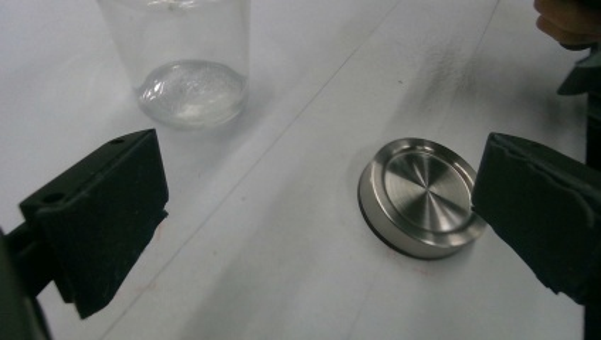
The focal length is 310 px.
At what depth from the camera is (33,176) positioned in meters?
0.164

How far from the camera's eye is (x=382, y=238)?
0.574 ft

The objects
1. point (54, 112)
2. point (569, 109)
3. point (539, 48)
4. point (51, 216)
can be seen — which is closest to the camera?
point (51, 216)

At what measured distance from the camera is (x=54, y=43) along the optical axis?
219mm

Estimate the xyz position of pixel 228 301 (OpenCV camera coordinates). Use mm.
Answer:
(-34, 62, 146)

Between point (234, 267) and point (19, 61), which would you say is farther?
point (19, 61)

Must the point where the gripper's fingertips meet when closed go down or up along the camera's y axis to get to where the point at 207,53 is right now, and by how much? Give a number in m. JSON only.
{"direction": "up", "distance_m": 0.059}

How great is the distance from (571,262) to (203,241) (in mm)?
144

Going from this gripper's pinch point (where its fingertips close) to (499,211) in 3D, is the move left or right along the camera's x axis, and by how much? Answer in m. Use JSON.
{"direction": "right", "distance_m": 0.046}

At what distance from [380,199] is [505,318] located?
9.1 cm

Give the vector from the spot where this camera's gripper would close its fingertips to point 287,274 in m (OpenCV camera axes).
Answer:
(-0.012, 0.058, 0.049)

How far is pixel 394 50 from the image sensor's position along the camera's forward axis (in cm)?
27.7

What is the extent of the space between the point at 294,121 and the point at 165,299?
0.431 feet

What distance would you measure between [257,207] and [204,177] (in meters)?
0.036

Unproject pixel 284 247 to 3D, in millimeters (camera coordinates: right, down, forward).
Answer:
(-9, 41, 164)

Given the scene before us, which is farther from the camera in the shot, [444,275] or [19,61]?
[19,61]

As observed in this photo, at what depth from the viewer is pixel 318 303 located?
5.95 inches

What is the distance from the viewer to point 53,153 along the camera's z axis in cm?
17.3

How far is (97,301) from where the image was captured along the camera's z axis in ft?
0.199

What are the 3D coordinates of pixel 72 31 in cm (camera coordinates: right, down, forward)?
(-17.0, -10.4, 22.8)

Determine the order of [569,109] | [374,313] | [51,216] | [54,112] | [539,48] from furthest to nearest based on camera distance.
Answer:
[539,48]
[569,109]
[54,112]
[374,313]
[51,216]

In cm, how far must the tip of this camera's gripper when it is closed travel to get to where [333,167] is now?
9.1

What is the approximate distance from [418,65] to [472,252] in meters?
0.168

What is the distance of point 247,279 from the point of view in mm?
152

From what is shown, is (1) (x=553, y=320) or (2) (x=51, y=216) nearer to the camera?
(2) (x=51, y=216)

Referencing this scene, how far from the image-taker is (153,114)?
0.192 meters
